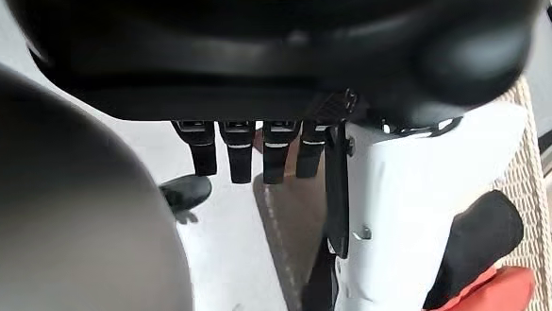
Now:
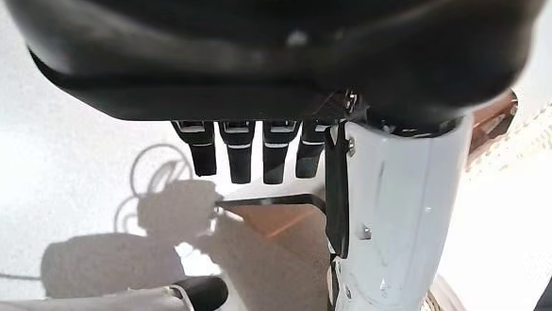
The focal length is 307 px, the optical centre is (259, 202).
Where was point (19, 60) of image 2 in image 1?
out of view
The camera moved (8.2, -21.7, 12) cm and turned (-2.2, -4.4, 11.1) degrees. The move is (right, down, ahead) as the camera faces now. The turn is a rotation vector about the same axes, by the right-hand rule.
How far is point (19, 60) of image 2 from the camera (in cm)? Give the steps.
Same point in image 1: out of view, so can't triangulate
Depth ≈ 46.4 cm
